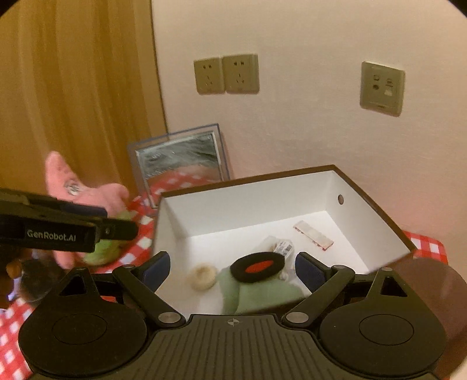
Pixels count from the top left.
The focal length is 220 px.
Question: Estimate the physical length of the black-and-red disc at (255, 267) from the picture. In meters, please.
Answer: Approx. 0.083 meters

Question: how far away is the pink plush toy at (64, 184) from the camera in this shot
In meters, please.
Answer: Approx. 0.341 meters

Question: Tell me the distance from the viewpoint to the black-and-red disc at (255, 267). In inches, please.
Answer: Approx. 12.4 inches

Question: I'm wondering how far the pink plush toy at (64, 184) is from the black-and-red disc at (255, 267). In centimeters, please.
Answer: Approx. 39.4 centimeters

